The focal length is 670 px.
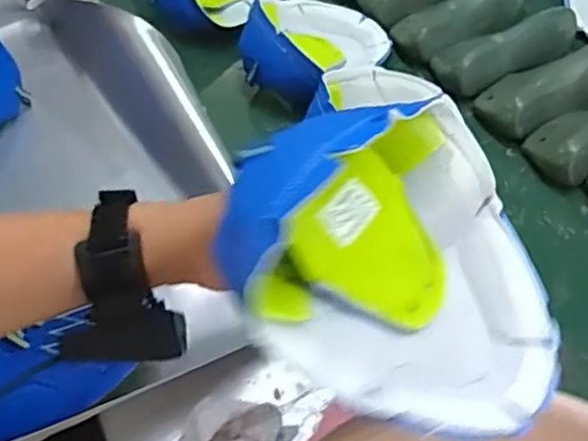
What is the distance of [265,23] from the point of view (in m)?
0.849

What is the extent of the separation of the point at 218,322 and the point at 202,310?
0.057 ft

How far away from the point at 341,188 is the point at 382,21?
65.4cm

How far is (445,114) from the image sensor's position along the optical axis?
387 millimetres

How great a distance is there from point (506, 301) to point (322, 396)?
0.759 ft

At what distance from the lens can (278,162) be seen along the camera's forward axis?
0.351 m

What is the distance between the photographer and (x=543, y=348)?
385 millimetres

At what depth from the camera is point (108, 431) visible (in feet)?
1.830

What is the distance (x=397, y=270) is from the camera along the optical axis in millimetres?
368

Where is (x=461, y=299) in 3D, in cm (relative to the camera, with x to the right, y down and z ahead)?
(10.0, 4.7, 39.5)

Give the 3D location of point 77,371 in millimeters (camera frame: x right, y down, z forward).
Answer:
(-172, 120, 557)

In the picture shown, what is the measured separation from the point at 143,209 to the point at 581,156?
0.531 meters

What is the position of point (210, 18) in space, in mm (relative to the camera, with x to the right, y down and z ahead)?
(-116, -288, 949)

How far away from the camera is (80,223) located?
0.397m

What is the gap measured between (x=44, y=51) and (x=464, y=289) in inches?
28.59

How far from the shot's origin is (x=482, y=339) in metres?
0.388

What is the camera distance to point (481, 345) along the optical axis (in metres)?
0.387
